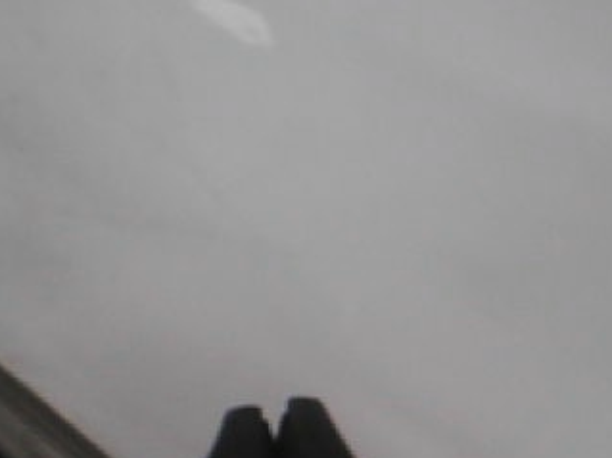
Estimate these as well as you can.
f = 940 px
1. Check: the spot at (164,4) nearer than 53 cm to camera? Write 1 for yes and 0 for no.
1
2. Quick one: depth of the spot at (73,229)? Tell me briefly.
25.8 cm or so.
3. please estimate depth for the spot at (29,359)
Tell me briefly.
Estimated at 25.9 cm.
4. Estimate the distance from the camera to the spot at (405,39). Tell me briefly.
The camera is 20.6 cm from the spot at (405,39).
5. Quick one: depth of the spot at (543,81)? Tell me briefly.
Its depth is about 19.5 cm.
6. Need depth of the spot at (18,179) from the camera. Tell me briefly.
I'd estimate 26.0 cm.
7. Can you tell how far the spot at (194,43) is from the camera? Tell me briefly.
About 22.9 cm.
